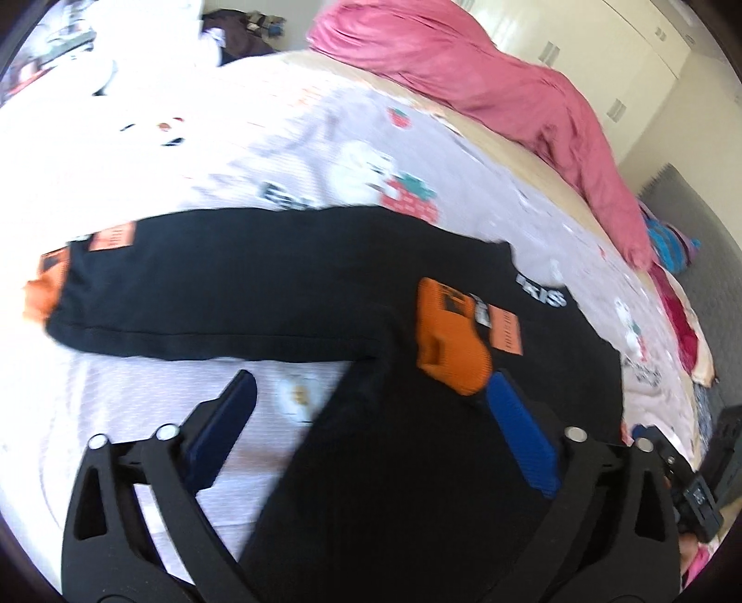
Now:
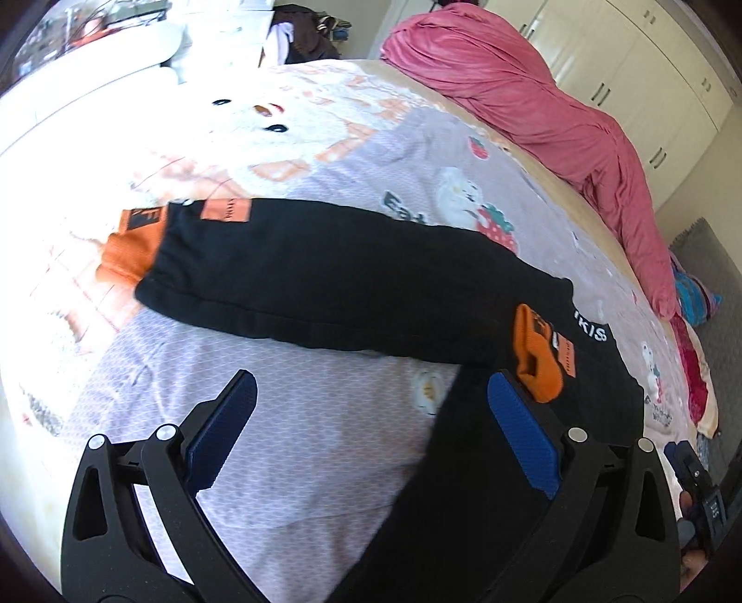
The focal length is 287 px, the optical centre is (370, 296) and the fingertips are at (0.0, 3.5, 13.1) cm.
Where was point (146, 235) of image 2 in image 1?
[51, 276]
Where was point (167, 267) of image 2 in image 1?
[64, 302]
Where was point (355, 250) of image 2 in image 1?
[221, 253]
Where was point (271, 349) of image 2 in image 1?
[140, 366]
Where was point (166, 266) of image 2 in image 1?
[64, 302]
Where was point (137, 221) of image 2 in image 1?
[47, 264]
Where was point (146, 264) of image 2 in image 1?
[50, 303]
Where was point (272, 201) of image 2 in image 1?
[153, 219]
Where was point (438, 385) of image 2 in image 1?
[312, 388]
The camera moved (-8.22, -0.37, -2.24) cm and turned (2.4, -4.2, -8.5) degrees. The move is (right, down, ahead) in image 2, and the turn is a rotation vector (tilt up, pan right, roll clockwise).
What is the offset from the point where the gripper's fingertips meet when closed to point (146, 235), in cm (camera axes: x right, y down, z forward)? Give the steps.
In image 1: (51, 276)
Lens distortion: too large to triangulate
Estimated depth ≈ 16.7 cm
Right of the camera ≈ -17.2 cm
Down from the camera ≈ -4.7 cm
From the fingertips = (right, down, depth) − fingertips = (-17.2, -4.7, 16.7) − (0.0, 3.5, 13.1) = (-17.2, -8.2, 3.6) cm
Would the fingertips close on that exact spot? no
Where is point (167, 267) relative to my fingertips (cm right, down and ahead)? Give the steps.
In image 1: (64, 302)
Lens distortion: too large to triangulate
Estimated depth ≈ 16.2 cm
Right of the camera ≈ -14.1 cm
Down from the camera ≈ -2.0 cm
From the fingertips = (right, down, depth) − fingertips = (-14.1, -2.0, 16.2) − (0.0, 3.5, 13.1) = (-14.1, -5.5, 3.1) cm
Would the fingertips close on that exact spot? no
